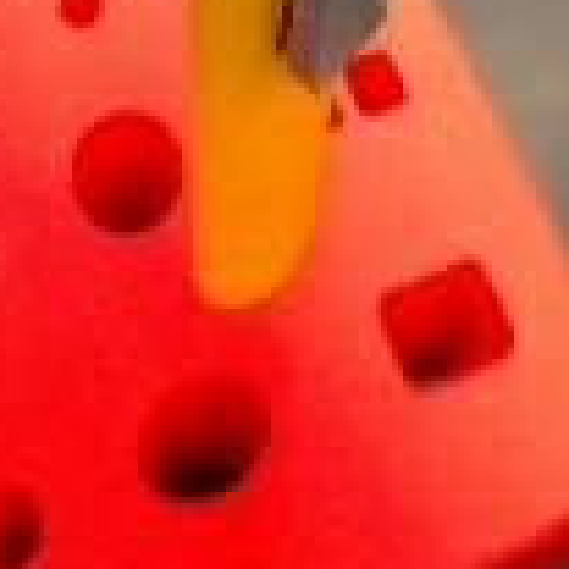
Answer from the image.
farther one between the spot at pixel <538, 510> and the spot at pixel <411, 345>: The spot at pixel <411, 345>.
Distance (the spot at pixel <538, 510>, the red block at <185, 317>): 10.2 cm.
the red block at <185, 317> depth estimate: 24.9 cm.
the spot at pixel <52, 422> observed depth: 23.1 cm.
camera-to-spot at pixel <411, 461> distance: 24.1 cm.
